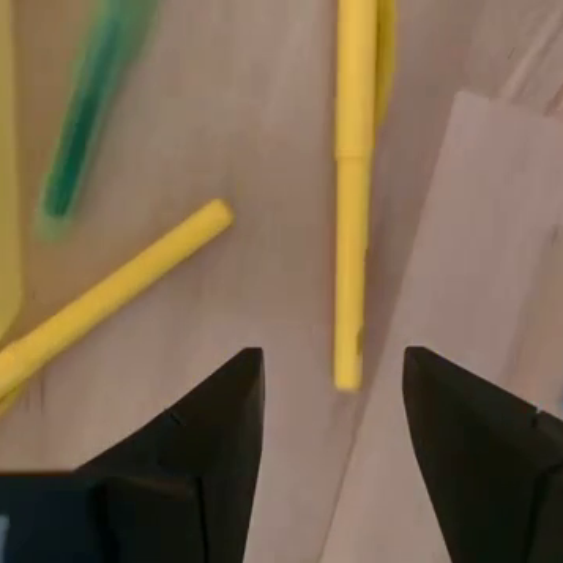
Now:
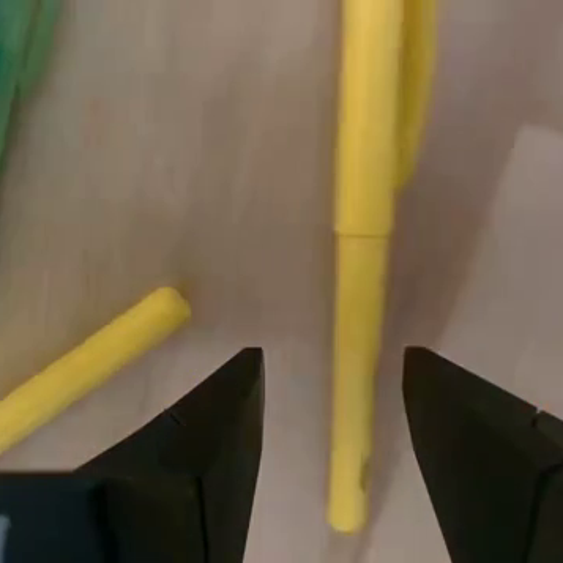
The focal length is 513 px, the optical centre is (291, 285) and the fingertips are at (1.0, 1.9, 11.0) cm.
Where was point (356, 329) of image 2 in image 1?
[351, 226]
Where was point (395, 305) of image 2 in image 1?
[377, 213]
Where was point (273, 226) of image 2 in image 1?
[292, 154]
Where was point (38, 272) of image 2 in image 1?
[130, 185]
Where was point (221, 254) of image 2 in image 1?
[256, 175]
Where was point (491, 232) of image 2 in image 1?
[440, 171]
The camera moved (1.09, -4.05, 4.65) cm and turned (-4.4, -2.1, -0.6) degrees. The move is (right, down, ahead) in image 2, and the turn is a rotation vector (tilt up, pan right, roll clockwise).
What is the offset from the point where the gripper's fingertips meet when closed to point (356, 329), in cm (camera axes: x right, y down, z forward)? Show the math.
In image 1: (351, 226)
Lens distortion: small
Without the rotation = (351, 226) rotated by (4.4, 2.1, 0.6) degrees = (372, 186)
Parallax in y = 186 - 329 = -143 px
Pixels from centre = 186 - 285 = -99 px
Depth = (focal length * move down - pixels from centre * move ahead) / parallax = (513 * (-4.05) - (-99) * 4.65) / (-143) = (-2077.65 - (-460.35)) / (-143) = -1617.3 / (-143) = 11.3 cm
Right of the camera = (x - centre x) * depth / focal length = (356 - 291) * 11.3 / 513 = 1.4 cm
Down from the camera = (y - centre y) * depth / focal length = (329 - 285) * 11.3 / 513 = 1.0 cm
Offset = (right, down, depth) - fingertips = (1.4, 1.0, 11.3) - (1.0, 1.9, 11.0) = (0.4, -0.9, 0.3) cm
Is that point where the fingertips would close? maybe
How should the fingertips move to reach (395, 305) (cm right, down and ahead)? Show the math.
In image 1: (377, 213)
Lens distortion: small
Without the rotation = (377, 213) rotated by (4.4, 2.1, 0.6) degrees = (399, 173)
Parallax in y = 173 - 305 = -132 px
Pixels from centre = 173 - 285 = -112 px
Depth = (focal length * move down - pixels from centre * move ahead) / parallax = (513 * (-4.05) - (-112) * 4.65) / (-132) = (-2077.65 - (-520.8)) / (-132) = -1556.85 / (-132) = 11.8 cm
Right of the camera = (x - centre x) * depth / focal length = (395 - 291) * 11.8 / 513 = 2.4 cm
Down from the camera = (y - centre y) * depth / focal length = (305 - 285) * 11.8 / 513 = 0.5 cm
Offset = (right, down, depth) - fingertips = (2.4, 0.5, 11.8) - (1.0, 1.9, 11.0) = (1.4, -1.4, 0.8) cm
Is that point where the fingertips would close? maybe
